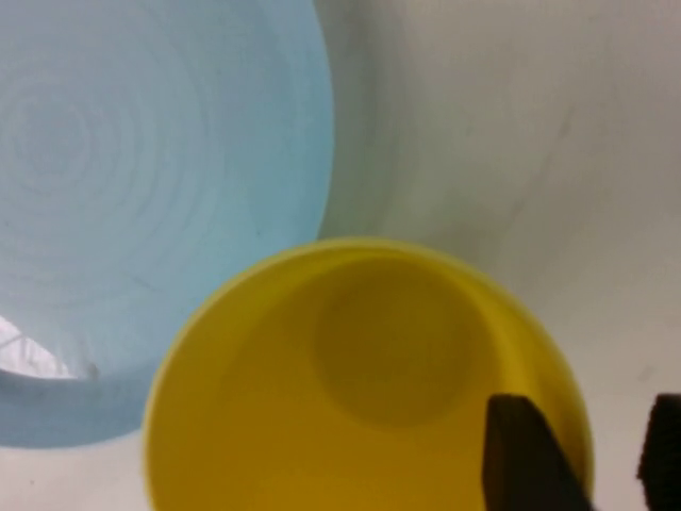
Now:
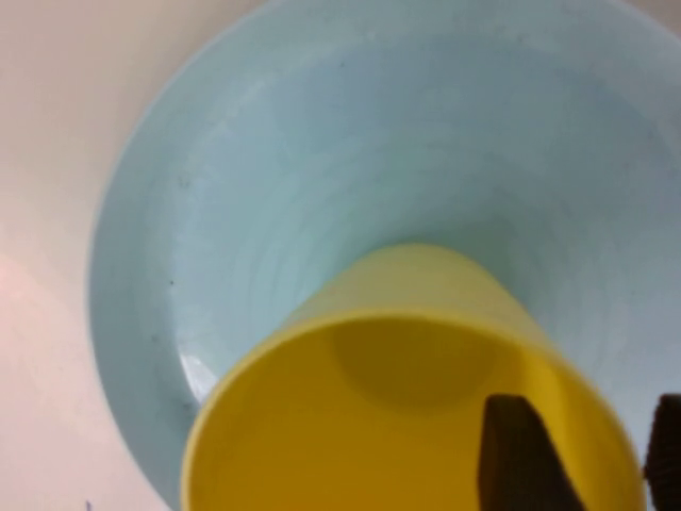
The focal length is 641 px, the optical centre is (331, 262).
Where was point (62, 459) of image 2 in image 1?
out of view
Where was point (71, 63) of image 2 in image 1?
out of view
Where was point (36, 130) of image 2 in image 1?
out of view
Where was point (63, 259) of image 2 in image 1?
out of view
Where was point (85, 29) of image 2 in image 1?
out of view
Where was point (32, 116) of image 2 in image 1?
out of view
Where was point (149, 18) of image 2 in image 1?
out of view
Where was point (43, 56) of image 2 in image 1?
out of view
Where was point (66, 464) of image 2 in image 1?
out of view
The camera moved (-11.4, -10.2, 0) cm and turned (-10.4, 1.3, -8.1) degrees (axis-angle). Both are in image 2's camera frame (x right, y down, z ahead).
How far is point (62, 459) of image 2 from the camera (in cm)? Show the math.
In image 1: out of view, so can't triangulate
Depth by eye ~ 27.4 cm
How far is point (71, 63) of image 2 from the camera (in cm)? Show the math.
In image 1: out of view, so can't triangulate
Depth by eye ~ 22.5 cm
